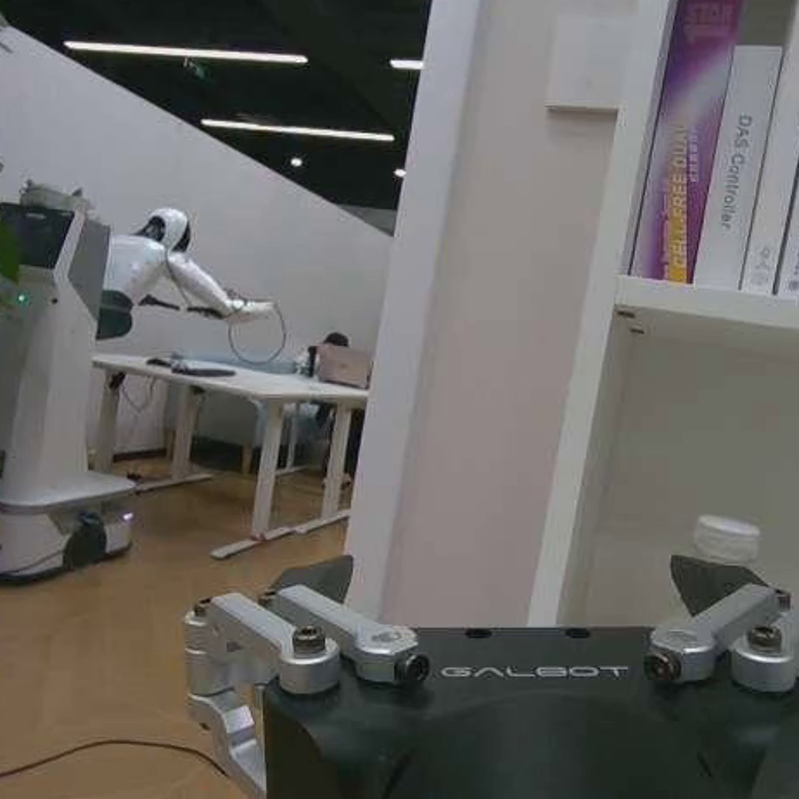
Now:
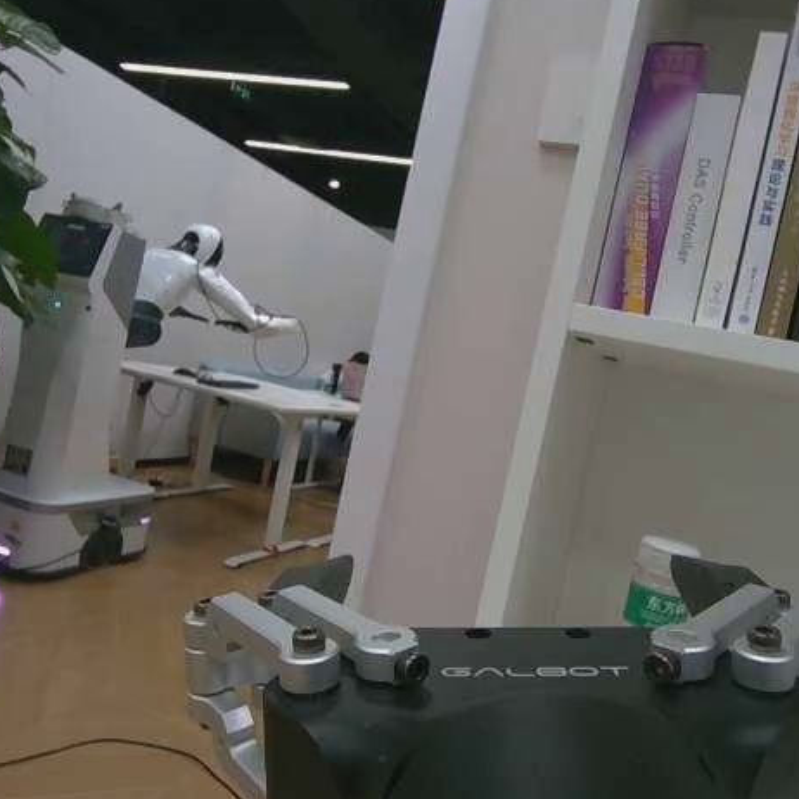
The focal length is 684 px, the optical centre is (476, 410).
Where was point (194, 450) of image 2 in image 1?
[171, 441]
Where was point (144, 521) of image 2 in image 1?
[127, 517]
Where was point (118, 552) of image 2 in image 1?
[102, 550]
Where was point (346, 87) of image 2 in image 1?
[304, 60]
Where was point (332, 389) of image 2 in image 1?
[309, 373]
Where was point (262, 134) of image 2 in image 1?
[219, 112]
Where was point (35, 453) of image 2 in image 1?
[8, 454]
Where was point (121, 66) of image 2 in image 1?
[67, 44]
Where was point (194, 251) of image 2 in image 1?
[161, 237]
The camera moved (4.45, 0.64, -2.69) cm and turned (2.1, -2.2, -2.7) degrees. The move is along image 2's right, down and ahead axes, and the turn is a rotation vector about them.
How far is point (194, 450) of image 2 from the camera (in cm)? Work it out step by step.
Match in image 1: (171, 441)
Lens distortion: small
Without the rotation = (171, 441) rotated by (-2.1, 2.2, 2.7) degrees = (200, 452)
Disparity in x = 200 - 194 = 6 px, too small to triangulate
Depth ≈ 443.2 cm
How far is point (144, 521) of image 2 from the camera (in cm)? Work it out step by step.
Match in image 1: (127, 517)
Lens distortion: small
Without the rotation = (127, 517) rotated by (-2.1, 2.2, 2.7) degrees = (152, 525)
Disparity in x = 152 - 144 = 8 px, too small to triangulate
Depth ≈ 269.7 cm
